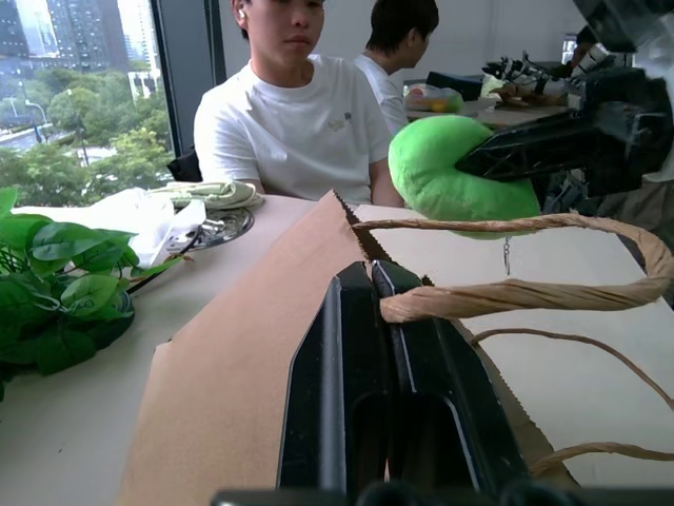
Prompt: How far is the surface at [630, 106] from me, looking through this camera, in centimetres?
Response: 18.1 centimetres

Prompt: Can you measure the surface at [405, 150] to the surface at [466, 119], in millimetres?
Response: 35 millimetres

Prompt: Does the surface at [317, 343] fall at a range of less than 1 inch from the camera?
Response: No

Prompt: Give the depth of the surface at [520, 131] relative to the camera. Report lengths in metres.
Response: 0.203 metres

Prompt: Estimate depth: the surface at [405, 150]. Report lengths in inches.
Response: 8.4 inches

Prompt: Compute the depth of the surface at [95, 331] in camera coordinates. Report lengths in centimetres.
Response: 36.9 centimetres

